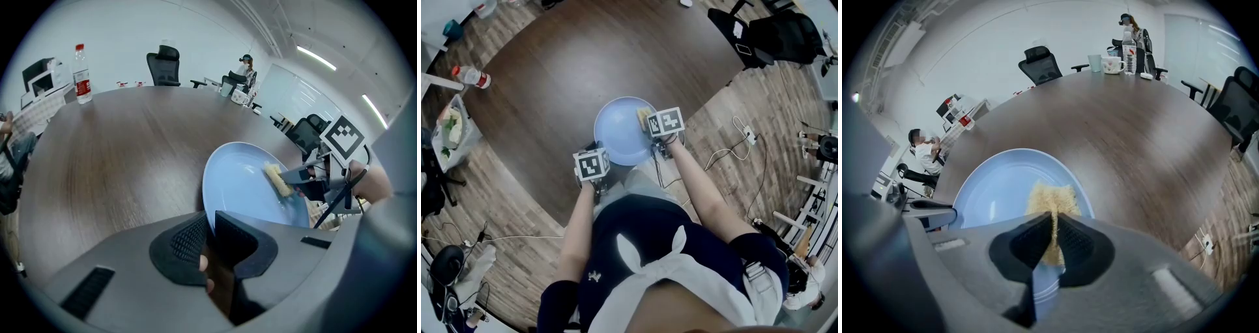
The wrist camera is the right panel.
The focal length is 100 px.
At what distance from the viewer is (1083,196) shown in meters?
0.122

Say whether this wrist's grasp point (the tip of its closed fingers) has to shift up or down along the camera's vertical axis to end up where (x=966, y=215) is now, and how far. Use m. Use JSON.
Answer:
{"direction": "down", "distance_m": 0.047}

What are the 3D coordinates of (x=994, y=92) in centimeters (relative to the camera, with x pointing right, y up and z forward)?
(-131.3, 165.6, 178.8)

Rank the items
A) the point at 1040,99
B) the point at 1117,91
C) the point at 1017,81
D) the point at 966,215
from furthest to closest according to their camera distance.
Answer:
the point at 1017,81 → the point at 1040,99 → the point at 1117,91 → the point at 966,215

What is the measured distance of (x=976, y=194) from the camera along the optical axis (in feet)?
0.552

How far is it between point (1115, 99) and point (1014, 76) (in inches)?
96.53

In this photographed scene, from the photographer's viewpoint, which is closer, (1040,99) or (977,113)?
(1040,99)

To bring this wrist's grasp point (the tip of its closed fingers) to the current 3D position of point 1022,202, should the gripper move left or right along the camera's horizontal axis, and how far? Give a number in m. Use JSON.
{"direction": "left", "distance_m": 0.037}

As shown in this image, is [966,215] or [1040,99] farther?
[1040,99]

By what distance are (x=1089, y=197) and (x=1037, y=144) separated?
145 mm

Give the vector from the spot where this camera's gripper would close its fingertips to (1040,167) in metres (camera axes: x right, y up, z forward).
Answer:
(-0.010, 0.048, 0.046)

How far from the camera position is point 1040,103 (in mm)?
336

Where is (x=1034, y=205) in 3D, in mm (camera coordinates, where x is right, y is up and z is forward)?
(-24, -56, 128)

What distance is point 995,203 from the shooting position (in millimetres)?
155

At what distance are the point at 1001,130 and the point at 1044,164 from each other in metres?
0.251

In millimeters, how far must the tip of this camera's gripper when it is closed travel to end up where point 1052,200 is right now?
23

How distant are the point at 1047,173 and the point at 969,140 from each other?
0.473 meters

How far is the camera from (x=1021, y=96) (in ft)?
1.578

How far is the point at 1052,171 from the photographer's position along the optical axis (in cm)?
13.9

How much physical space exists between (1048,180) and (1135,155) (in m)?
0.145

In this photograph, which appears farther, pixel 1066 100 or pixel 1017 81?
pixel 1017 81

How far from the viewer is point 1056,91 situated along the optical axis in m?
0.358

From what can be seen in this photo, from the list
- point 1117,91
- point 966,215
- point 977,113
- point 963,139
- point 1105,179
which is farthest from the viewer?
point 977,113

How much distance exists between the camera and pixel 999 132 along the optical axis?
30.0 centimetres

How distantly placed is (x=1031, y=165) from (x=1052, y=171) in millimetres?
40

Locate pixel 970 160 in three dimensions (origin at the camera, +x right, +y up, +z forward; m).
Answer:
(-0.268, 0.014, 0.276)

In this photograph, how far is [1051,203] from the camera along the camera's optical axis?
0.126 metres
